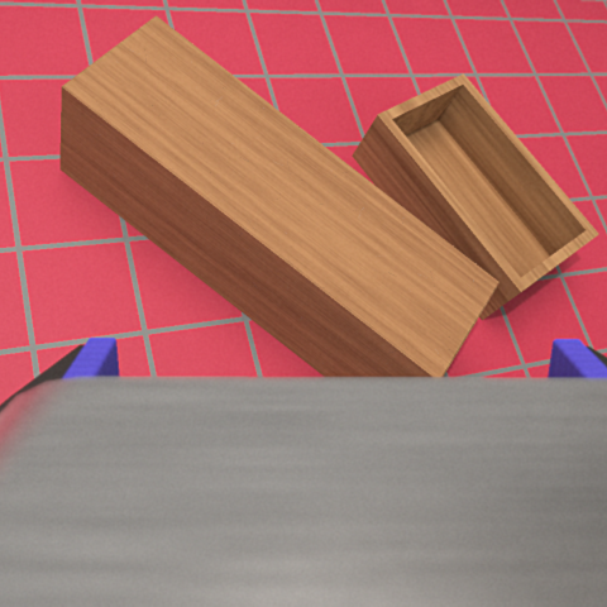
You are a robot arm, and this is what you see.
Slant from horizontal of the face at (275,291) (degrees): 90 deg
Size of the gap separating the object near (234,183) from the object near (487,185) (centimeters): 3.0 cm
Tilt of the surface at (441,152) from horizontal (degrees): 0 deg
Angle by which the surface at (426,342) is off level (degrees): 0 deg
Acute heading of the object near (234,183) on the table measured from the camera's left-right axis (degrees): 34 deg
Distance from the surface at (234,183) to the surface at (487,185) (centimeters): 19.2 cm
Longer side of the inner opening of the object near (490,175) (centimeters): 11.0 cm
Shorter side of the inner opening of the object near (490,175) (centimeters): 6.0 cm
